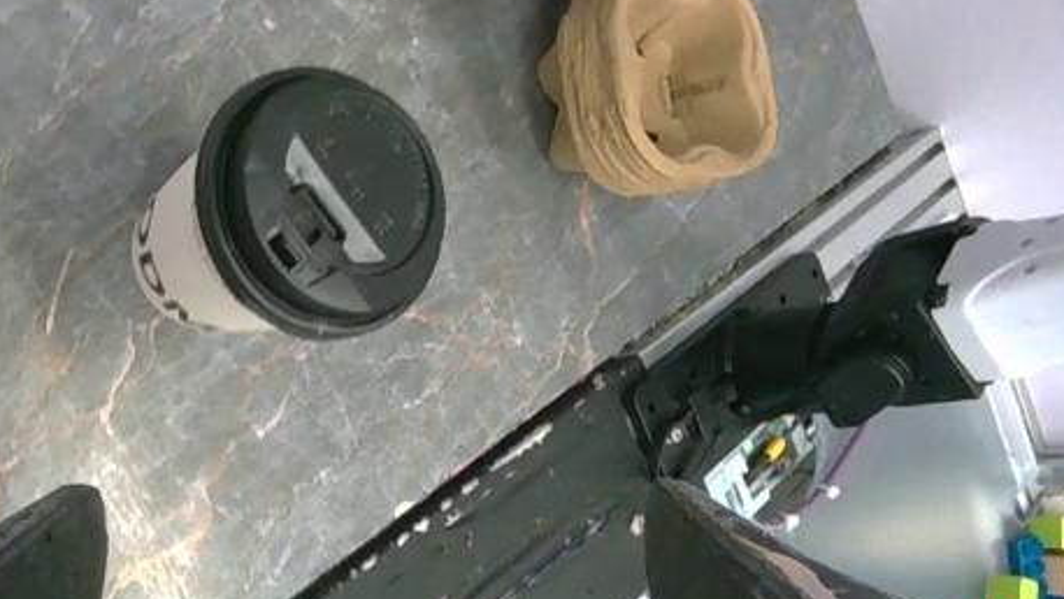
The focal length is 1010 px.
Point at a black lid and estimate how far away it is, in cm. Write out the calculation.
Pixel: (314, 163)
Endpoints: (320, 70), (320, 337)
Apparent size = 337 - 70 = 267 px
True size ≈ 8.5 cm
Depth = focal length · true size / apparent size = 1010 · 8.5 / 267 = 32.2 cm
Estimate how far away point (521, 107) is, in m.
0.53
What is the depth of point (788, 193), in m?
0.65
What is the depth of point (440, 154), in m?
0.49
